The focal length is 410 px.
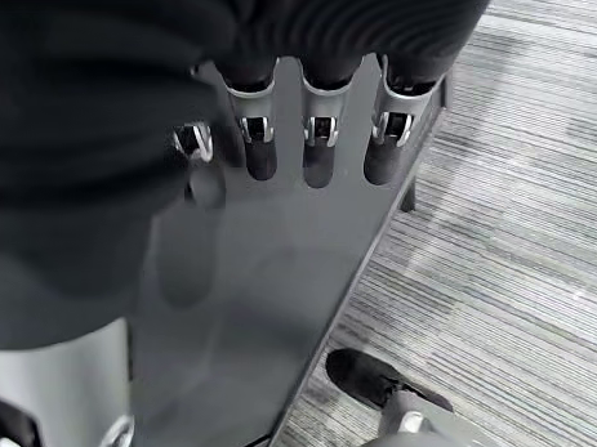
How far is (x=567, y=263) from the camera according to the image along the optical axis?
0.55 m

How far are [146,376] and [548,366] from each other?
525mm

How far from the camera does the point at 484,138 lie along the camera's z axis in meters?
0.64

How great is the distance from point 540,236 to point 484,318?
0.448 ft

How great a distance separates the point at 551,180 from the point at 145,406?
0.60 m

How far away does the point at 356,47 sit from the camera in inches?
2.86

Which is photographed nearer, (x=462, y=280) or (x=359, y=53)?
(x=359, y=53)

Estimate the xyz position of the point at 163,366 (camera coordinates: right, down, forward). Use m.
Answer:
(-0.067, 0.070, 0.192)

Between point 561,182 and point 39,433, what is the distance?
0.67 meters

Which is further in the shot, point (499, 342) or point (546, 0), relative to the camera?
point (546, 0)

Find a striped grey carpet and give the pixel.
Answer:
(592, 200)

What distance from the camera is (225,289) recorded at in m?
0.21

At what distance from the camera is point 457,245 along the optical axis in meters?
0.60

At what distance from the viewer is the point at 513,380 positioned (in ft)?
1.71

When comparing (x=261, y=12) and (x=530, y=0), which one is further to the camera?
(x=530, y=0)

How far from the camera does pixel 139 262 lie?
0.07m

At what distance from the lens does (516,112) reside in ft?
2.09

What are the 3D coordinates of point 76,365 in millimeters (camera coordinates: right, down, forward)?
(-36, 23, 64)
